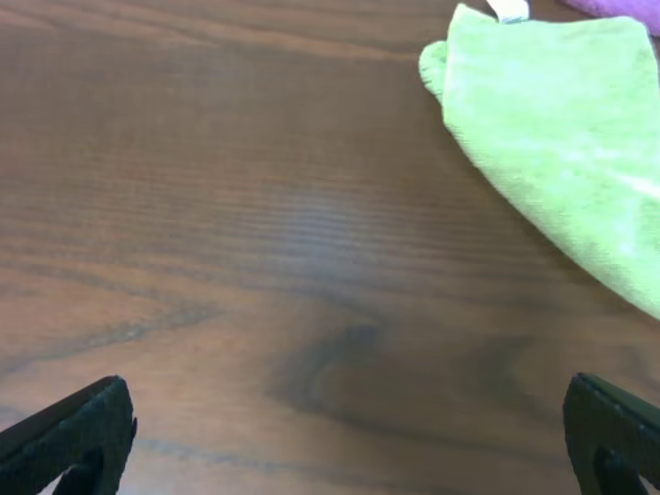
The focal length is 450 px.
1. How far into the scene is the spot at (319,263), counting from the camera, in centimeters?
23.4 centimeters
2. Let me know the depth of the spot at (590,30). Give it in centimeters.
29.0 centimeters
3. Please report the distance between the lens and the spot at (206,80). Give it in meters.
0.281 meters
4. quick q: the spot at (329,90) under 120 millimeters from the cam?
no
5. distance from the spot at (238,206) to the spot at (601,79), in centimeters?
24.5 centimeters
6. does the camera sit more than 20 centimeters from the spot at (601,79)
yes
